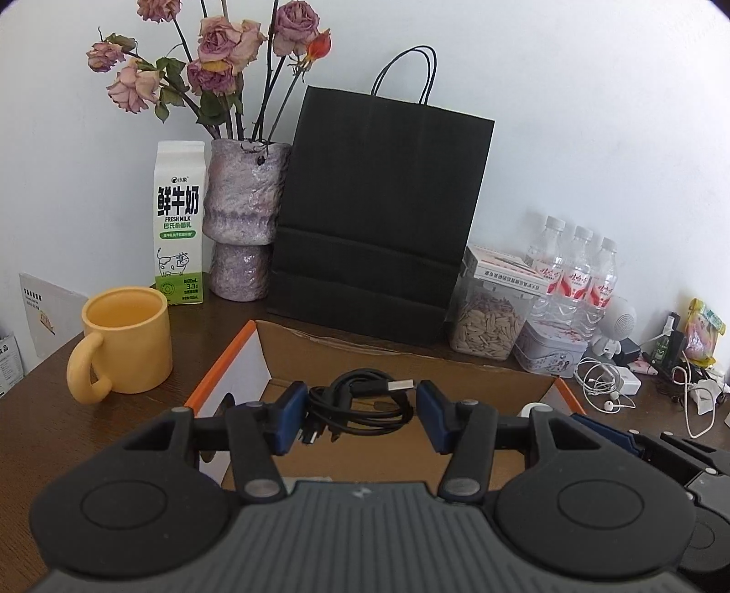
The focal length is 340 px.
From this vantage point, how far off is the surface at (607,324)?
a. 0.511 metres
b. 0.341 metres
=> a.
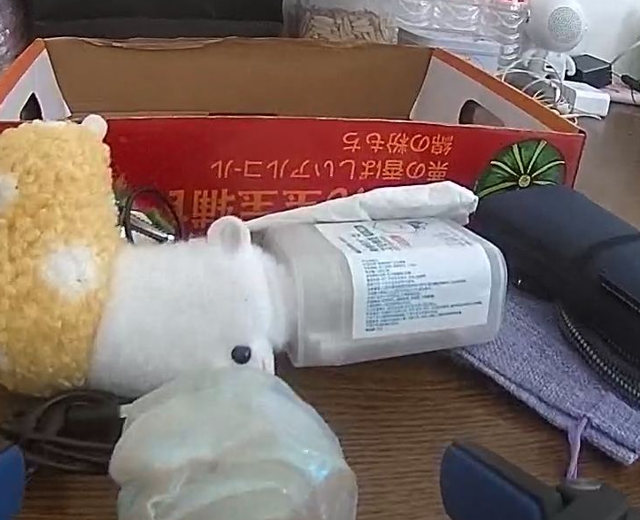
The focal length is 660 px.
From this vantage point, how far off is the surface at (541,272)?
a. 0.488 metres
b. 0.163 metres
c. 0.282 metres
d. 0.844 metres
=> c.
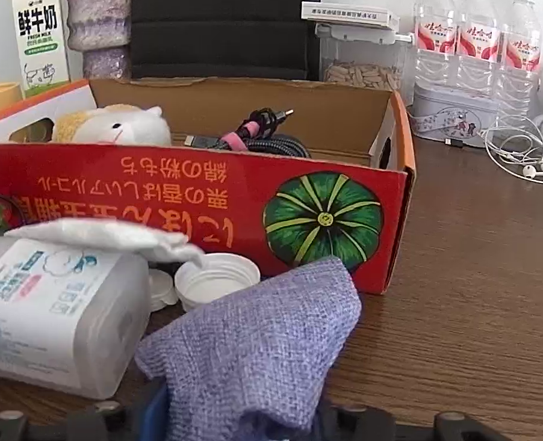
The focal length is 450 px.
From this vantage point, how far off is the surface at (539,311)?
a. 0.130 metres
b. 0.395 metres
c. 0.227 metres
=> c.
